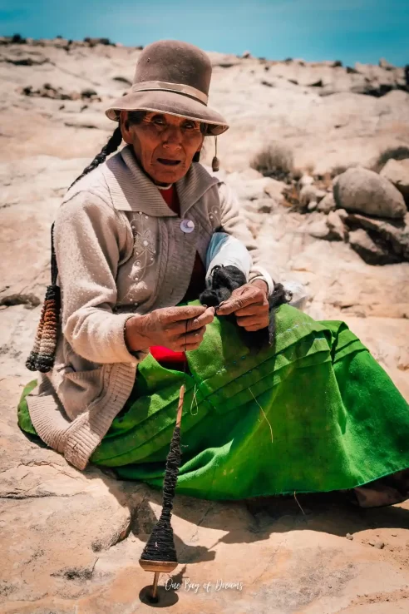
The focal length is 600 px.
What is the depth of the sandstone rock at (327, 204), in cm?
521.5
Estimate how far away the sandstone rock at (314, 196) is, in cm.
533.6
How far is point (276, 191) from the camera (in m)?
5.434
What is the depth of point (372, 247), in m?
4.895
